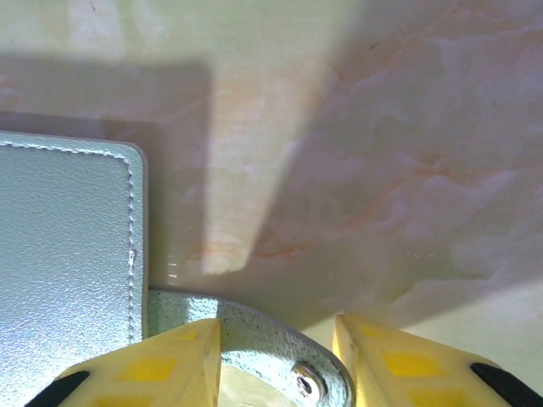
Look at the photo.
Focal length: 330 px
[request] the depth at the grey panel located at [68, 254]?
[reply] 8.7 centimeters
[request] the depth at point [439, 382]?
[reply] 5.8 centimeters
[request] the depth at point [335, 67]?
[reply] 7.8 centimeters
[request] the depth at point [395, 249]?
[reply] 8.8 centimeters
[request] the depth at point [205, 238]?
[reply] 9.0 centimeters
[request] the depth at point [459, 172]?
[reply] 8.2 centimeters
